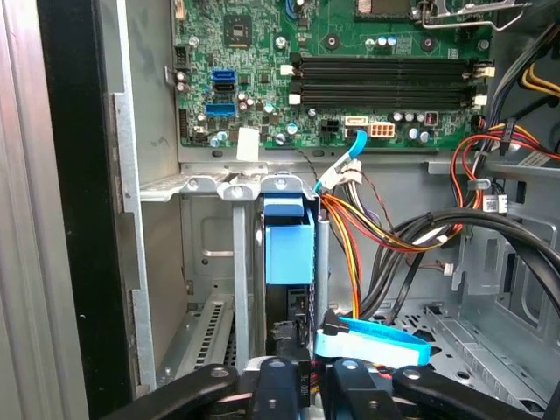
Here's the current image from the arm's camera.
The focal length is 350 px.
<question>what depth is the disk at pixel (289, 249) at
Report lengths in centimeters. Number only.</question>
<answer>15.2</answer>
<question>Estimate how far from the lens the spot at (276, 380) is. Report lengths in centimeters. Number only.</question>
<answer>10.2</answer>
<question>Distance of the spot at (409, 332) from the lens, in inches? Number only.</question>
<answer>11.5</answer>
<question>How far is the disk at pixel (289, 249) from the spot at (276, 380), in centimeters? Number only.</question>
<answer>6.0</answer>
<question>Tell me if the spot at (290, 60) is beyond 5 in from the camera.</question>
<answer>Yes</answer>
